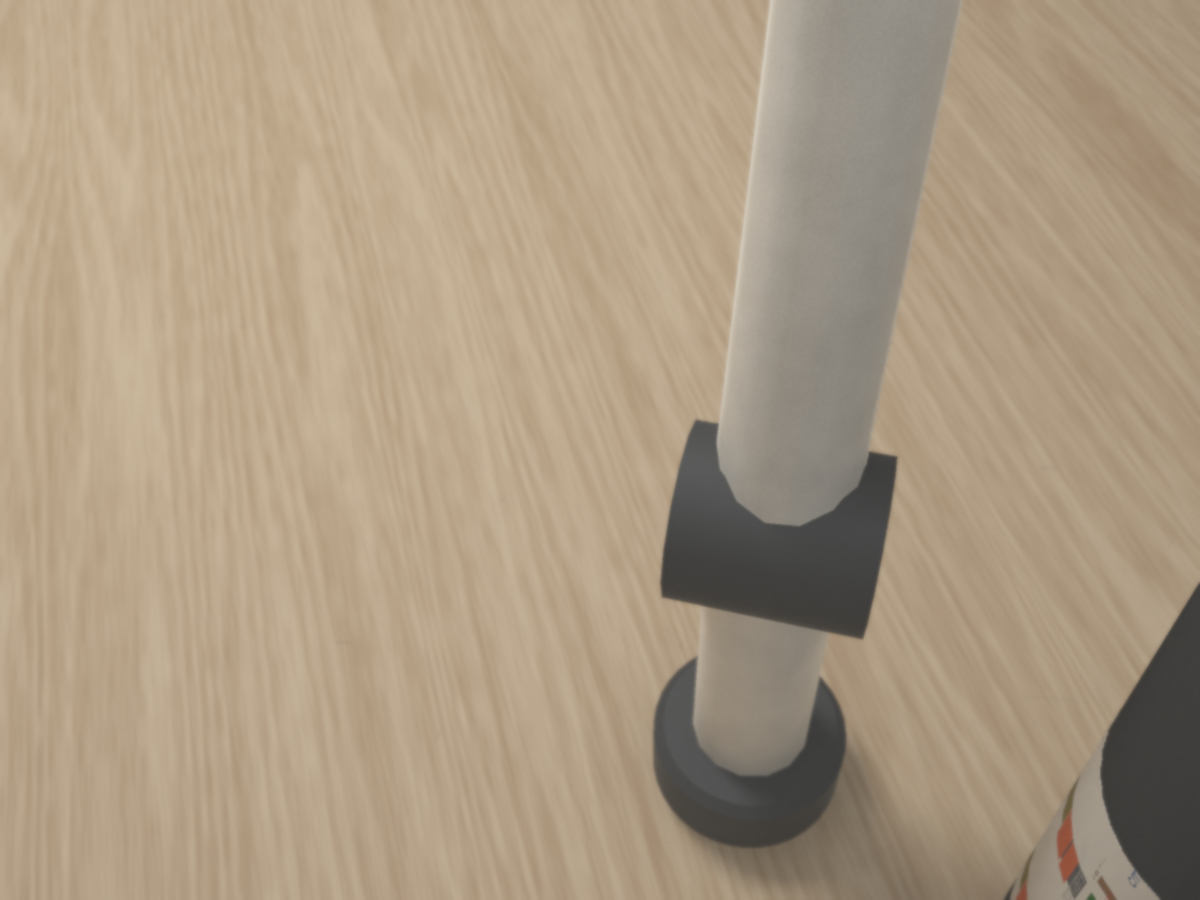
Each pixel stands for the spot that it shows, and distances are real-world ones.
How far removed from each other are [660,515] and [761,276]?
289 millimetres

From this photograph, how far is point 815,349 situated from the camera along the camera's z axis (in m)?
0.337

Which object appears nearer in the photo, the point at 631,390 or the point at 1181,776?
the point at 1181,776

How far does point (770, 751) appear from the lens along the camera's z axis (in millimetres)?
474

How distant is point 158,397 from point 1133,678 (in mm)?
495

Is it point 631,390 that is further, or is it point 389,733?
point 631,390

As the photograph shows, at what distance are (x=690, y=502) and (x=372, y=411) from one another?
31.9 cm

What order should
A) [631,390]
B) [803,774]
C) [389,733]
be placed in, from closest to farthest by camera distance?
[803,774]
[389,733]
[631,390]

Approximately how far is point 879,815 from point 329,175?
1.641 feet

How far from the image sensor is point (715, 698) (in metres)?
0.458

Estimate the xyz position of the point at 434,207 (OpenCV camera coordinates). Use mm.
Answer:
(-99, -145, 761)

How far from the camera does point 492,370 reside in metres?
0.676

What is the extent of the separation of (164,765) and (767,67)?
39.1cm

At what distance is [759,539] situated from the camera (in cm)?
37.4

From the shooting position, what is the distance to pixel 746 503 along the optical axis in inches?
14.73

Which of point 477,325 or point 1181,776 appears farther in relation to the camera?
point 477,325

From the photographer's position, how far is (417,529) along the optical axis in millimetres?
611

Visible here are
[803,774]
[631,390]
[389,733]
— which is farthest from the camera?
[631,390]

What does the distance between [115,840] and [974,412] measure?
0.447 meters

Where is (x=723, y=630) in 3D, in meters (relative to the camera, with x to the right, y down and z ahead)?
(0.041, 0.060, 0.421)

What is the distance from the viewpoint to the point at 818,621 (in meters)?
0.385

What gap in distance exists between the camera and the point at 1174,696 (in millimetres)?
308

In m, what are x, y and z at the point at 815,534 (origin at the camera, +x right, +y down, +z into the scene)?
(0.063, 0.025, 0.371)
